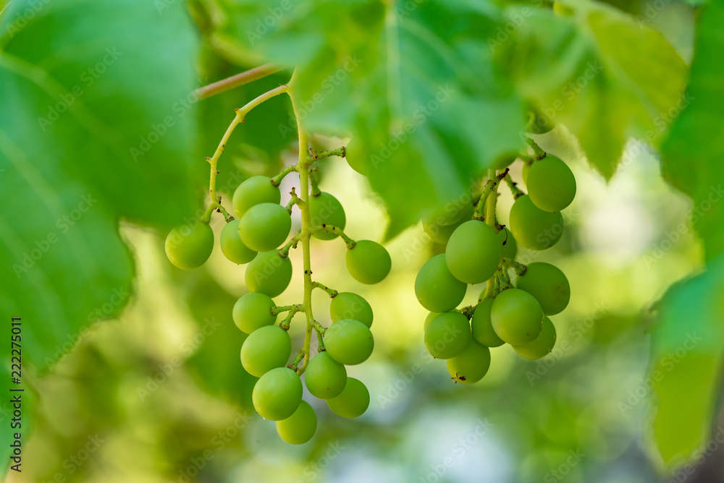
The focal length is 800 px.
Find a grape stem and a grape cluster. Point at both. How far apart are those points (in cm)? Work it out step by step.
Grape stem: pixel (223, 144), depth ≈ 21.0 cm
Grape cluster: pixel (272, 280), depth ≈ 21.7 cm
Difference across the image ≈ 3.8 cm
Depth difference = 21.7 − 21.0 = 0.7 cm
Distance = √(difference across the image² + depth difference²) = √(3.8² + 0.7²) = 3.9 cm
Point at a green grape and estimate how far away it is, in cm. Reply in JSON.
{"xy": [473, 252], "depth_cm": 18.9}
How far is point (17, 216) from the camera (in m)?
0.151
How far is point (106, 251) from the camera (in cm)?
15.6
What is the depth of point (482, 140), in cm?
15.3
